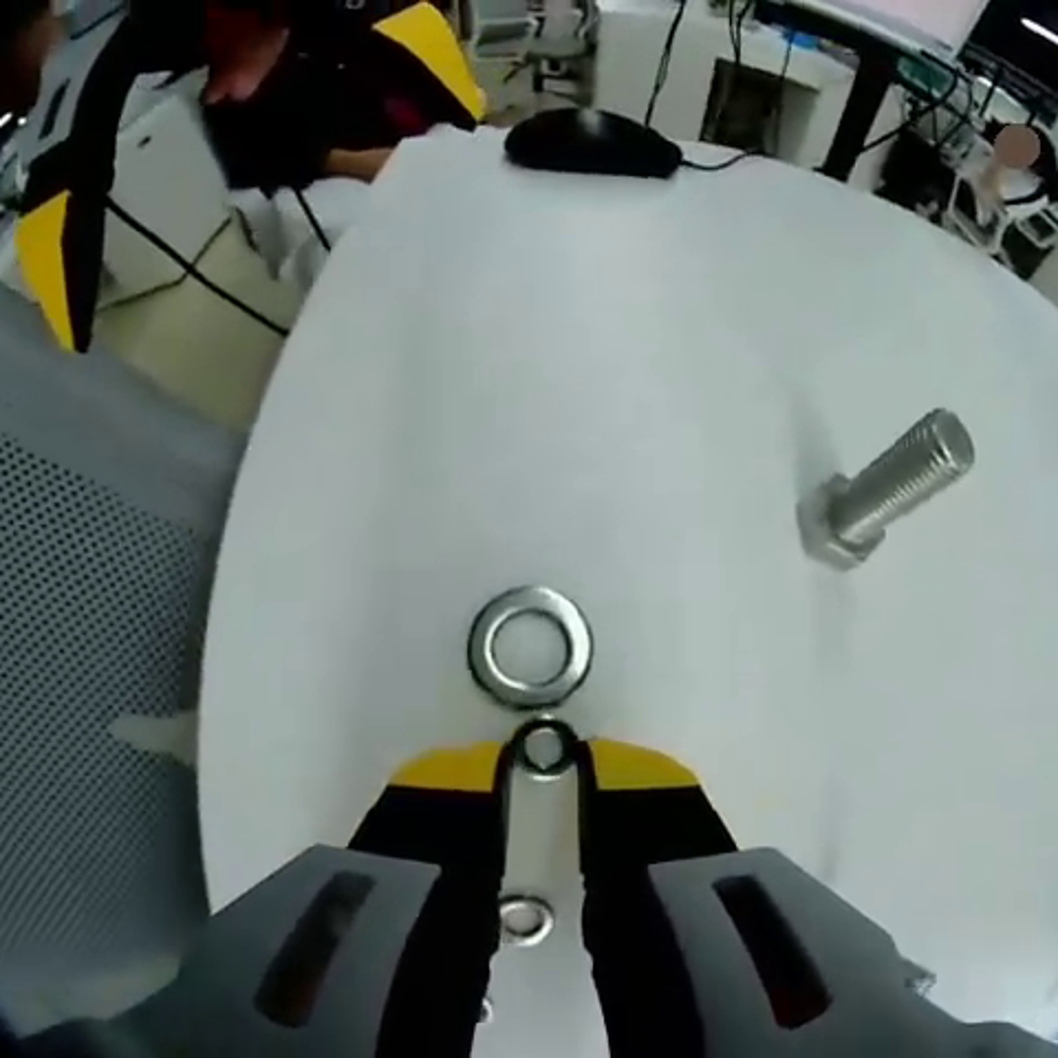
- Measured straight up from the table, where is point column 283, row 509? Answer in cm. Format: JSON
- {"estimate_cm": 0.0}
